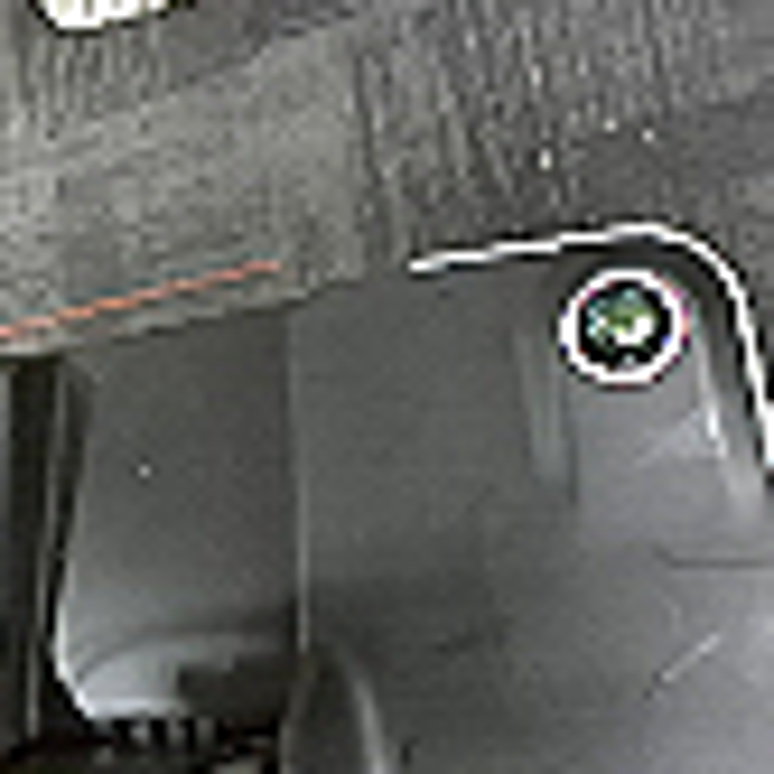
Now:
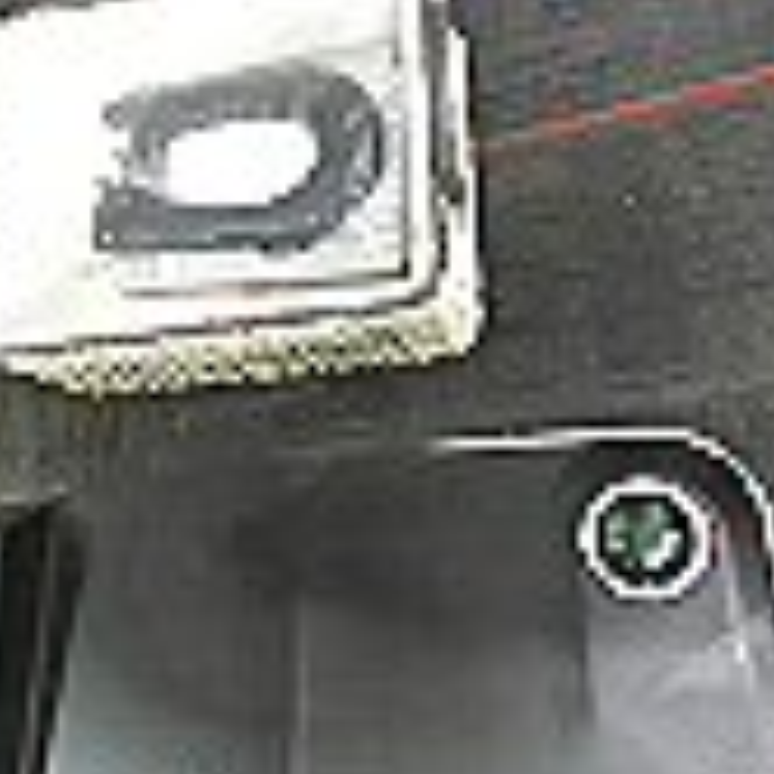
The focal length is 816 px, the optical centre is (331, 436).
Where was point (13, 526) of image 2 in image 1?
[22, 369]
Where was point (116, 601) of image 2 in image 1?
[122, 439]
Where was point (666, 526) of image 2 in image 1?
[640, 311]
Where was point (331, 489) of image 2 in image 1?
[324, 309]
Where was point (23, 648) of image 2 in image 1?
[35, 483]
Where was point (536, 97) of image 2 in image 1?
out of view
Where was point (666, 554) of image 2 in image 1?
[641, 337]
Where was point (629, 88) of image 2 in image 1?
out of view
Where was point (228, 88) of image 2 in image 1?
out of view
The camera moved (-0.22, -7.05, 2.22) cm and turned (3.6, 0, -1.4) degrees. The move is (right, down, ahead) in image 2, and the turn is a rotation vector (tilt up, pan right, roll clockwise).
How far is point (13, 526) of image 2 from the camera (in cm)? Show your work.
Same point in image 1: (22, 369)
Lens distortion: small
Corrected for the turn = (22, 369) rotated by (-3.6, 0, 1.4) degrees = (24, 413)
Shift in y = 413 - 526 = -113 px
Pixels from centre = 413 - 436 = -23 px
Depth = (focal length * move down - pixels from centre * move ahead) / shift = (816 * (-7.05) - (-23) * 2.22) / (-113) = (-5752.8 - (-51.06)) / (-113) = -5701.74 / (-113) = 50.5 cm
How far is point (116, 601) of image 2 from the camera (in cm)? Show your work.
Same point in image 1: (122, 439)
Lens distortion: small
Corrected for the turn = (122, 439) rotated by (-3.6, 0, 1.4) degrees = (121, 485)
Shift in y = 485 - 601 = -116 px
Pixels from centre = 485 - 436 = 49 px
Depth = (focal length * move down - pixels from centre * move ahead) / shift = (816 * (-7.05) - 49 * 2.22) / (-116) = (-5752.8 - 108.78) / (-116) = -5861.58 / (-116) = 50.5 cm
